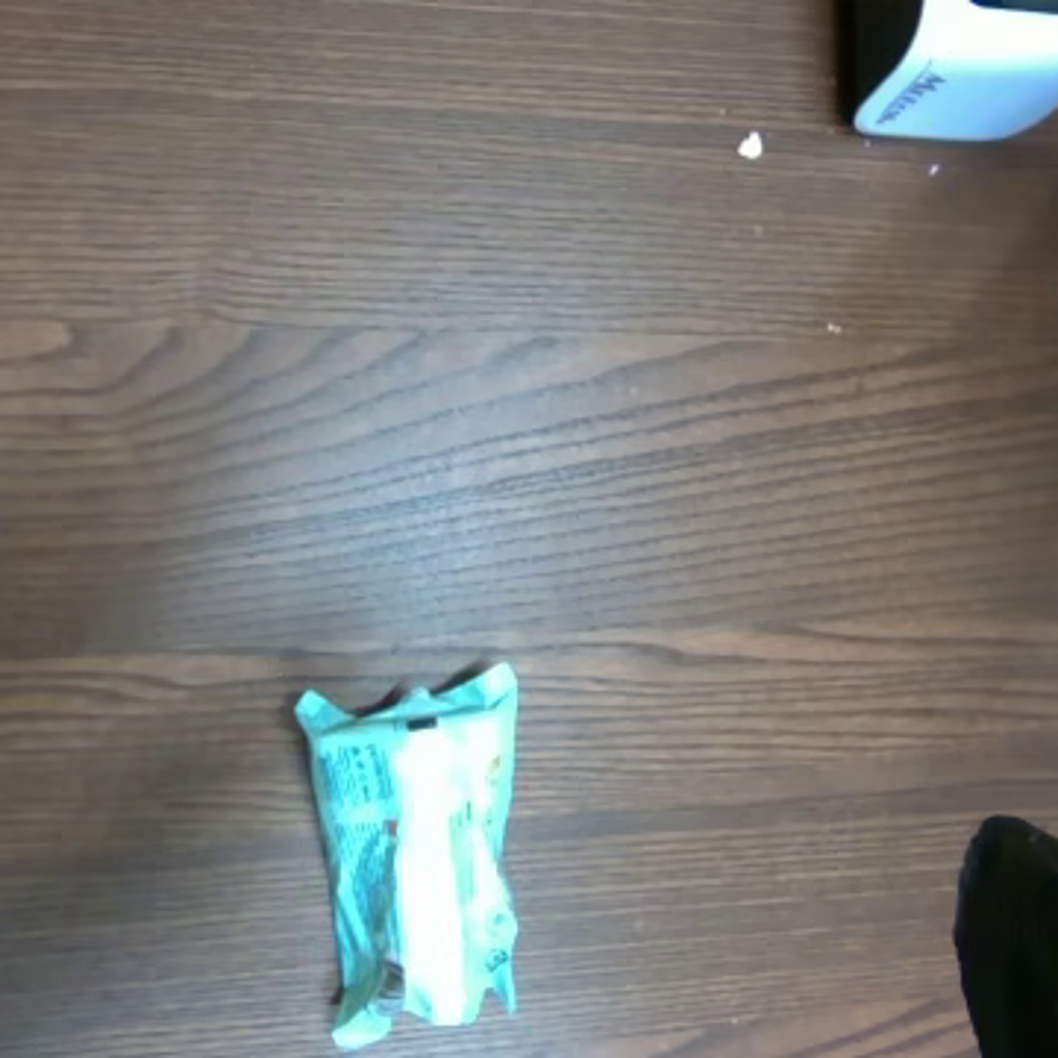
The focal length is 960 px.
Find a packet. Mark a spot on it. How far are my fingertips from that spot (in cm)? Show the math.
Where the fingertips would meet: at (433, 869), depth ≈ 9.5 cm
Packet: at (409, 762), depth ≈ 33.0 cm
Forward = object depth − fingertip depth = 33.0 − 9.5 = 23.5 cm
Right of the fingertips ≈ -1.1 cm
Down from the fingertips ≈ 4.6 cm
Total distance = √(forward² + right² + down²) = √(23.5² + (-1.1)² + 4.6²) = 24.0 cm
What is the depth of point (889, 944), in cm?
40.3
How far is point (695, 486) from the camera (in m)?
0.394
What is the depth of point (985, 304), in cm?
42.5
